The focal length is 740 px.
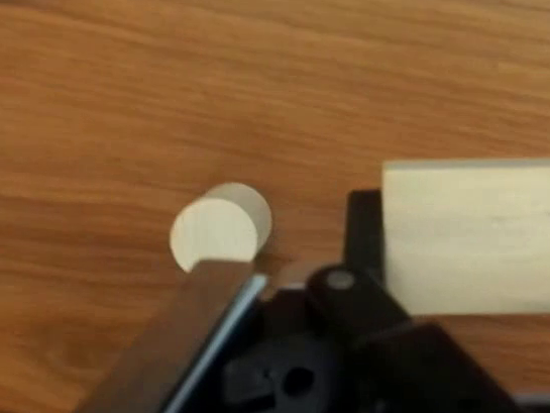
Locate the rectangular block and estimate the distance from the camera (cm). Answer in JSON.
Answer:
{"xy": [538, 236], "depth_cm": 14.1}

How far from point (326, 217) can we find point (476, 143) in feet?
0.209

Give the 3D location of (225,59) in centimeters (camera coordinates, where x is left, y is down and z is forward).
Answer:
(1.8, -5.5, 27.9)

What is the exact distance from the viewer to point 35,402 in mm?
323

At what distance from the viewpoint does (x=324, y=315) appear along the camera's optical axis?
115 mm

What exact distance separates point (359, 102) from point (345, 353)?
17.8 centimetres

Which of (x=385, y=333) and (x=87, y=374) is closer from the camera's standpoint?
(x=385, y=333)

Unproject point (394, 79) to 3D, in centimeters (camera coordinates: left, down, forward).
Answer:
(-4.4, -4.7, 26.8)

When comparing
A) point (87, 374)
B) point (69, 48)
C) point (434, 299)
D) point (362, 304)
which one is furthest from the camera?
point (87, 374)

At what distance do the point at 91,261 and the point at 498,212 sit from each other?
200 mm

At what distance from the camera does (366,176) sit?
278mm

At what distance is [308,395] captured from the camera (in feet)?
0.396

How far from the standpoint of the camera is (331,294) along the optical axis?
12.0 centimetres

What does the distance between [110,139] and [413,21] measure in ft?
0.403

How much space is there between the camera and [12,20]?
29.2 cm

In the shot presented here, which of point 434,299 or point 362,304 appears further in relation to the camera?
point 434,299

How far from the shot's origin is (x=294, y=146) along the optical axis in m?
0.281

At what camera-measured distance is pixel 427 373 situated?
91 mm
